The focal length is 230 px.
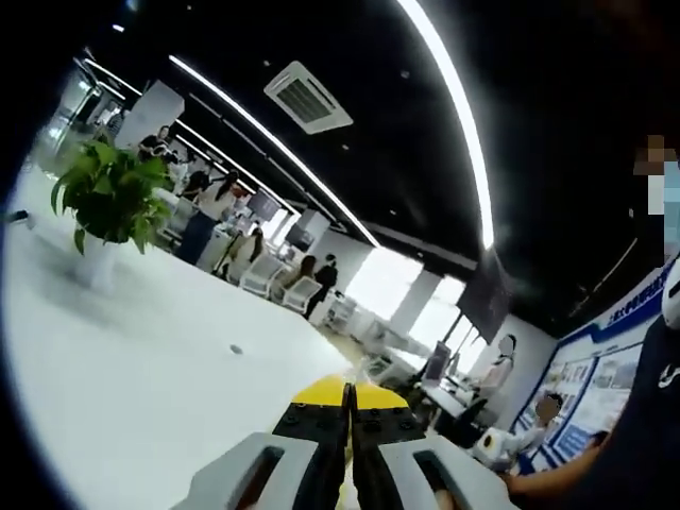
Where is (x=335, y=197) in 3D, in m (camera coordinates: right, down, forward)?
(-0.340, -1.709, 4.628)

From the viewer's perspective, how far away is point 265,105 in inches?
102.26

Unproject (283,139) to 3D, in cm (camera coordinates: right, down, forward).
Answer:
(-122.8, -247.5, 338.9)

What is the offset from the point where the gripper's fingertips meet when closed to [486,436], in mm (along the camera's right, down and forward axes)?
(240, 230, 142)

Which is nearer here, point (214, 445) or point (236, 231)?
point (214, 445)

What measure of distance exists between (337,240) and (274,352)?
20.542 ft

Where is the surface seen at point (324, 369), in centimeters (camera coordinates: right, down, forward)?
(-10.3, 36.1, 82.3)

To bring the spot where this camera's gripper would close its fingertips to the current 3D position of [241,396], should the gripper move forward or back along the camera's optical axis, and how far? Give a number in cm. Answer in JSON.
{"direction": "forward", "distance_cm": 26.2}

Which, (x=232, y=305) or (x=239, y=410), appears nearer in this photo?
(x=239, y=410)

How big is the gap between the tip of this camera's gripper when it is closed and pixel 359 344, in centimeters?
525.8

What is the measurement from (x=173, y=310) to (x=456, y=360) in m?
2.214

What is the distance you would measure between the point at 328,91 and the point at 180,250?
7.873ft

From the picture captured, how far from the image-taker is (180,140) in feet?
11.977

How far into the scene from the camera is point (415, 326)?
488.3 centimetres

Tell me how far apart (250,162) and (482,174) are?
587.7 centimetres

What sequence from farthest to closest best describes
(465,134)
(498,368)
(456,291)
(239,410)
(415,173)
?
(456,291) → (415,173) → (498,368) → (465,134) → (239,410)

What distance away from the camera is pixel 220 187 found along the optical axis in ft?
7.197

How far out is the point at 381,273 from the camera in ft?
19.434

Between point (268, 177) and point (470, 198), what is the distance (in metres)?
5.278

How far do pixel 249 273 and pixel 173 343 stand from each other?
86.48 inches

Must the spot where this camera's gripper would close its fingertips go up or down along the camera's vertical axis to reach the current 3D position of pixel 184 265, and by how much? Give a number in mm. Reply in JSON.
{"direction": "up", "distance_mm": 100}

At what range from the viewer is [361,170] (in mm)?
3315

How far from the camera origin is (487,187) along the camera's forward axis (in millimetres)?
1678

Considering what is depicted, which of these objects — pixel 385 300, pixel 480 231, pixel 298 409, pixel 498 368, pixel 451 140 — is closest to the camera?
pixel 298 409

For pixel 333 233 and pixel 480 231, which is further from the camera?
pixel 333 233

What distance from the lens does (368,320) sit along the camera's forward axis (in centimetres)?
532.0

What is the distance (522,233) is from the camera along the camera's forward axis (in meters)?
2.193
